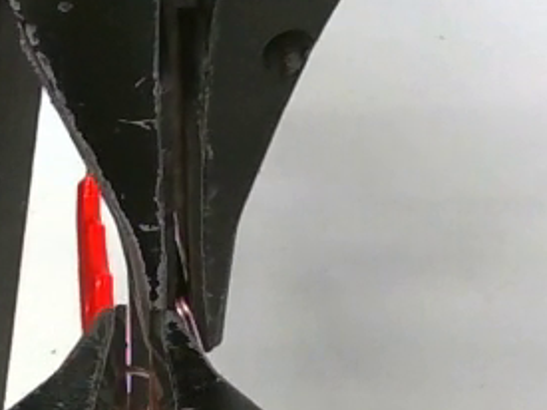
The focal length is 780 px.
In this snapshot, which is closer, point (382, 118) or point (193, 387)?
point (193, 387)

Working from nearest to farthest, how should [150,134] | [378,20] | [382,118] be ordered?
[150,134] < [382,118] < [378,20]

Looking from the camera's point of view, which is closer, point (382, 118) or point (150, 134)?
point (150, 134)

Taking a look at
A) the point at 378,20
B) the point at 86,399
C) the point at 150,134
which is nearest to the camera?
the point at 86,399

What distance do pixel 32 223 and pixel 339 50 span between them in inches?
7.45

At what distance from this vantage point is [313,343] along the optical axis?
0.360m

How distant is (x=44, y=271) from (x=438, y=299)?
0.186 meters

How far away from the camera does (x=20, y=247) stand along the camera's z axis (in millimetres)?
374

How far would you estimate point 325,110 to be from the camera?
1.374 feet

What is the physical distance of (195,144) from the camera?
5.31 inches

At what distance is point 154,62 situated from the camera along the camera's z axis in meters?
0.116

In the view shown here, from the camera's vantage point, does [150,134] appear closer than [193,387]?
No

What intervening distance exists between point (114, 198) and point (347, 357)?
239 millimetres

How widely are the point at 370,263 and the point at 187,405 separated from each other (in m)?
0.291

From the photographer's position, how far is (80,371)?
0.347 feet

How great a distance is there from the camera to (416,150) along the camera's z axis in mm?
411

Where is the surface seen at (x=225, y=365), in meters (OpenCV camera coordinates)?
(-0.022, 0.073, 0.353)

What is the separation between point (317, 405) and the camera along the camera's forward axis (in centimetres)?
34.8

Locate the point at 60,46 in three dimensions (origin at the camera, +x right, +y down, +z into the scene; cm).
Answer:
(-3.1, -2.3, 11.0)

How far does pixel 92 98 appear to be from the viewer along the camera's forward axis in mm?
121

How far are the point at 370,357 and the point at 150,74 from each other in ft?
0.867

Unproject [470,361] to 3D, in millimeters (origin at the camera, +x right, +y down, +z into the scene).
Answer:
(86, 70, 363)
